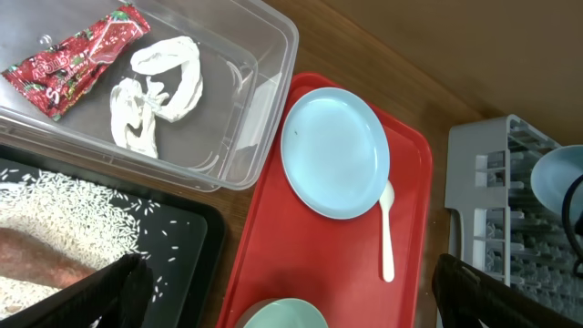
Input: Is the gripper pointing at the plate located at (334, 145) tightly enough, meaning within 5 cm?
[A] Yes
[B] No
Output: B
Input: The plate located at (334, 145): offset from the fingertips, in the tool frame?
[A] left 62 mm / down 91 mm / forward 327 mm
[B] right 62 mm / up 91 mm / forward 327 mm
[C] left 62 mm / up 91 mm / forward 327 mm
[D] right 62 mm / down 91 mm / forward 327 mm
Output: D
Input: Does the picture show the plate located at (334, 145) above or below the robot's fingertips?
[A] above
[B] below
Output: A
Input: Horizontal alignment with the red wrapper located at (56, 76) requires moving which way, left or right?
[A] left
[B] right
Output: A
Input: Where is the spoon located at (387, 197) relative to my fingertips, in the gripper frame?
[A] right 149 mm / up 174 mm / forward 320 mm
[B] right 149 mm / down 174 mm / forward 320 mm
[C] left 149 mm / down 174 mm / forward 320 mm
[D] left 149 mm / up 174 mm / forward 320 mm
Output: B
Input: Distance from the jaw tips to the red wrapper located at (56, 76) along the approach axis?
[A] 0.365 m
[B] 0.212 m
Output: B
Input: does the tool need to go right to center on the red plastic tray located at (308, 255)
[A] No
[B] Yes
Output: B
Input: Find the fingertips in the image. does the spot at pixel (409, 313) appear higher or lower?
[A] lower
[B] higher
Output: A
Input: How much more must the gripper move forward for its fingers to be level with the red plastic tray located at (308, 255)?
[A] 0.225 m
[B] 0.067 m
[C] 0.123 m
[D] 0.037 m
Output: A
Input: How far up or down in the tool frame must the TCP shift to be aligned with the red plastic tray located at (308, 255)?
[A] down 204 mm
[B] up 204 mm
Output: A
